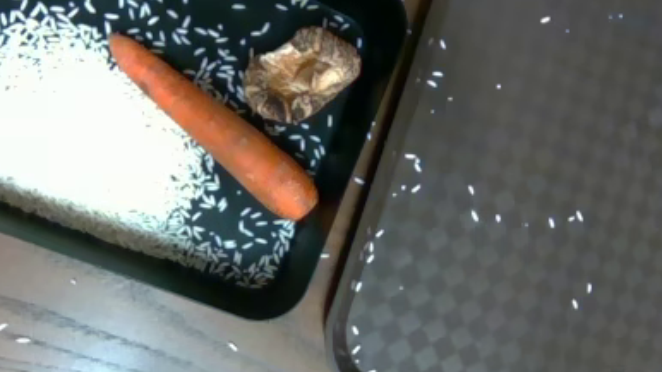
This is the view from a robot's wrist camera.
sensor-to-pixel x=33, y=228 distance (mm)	279
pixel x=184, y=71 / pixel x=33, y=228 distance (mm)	113
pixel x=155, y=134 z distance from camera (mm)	299
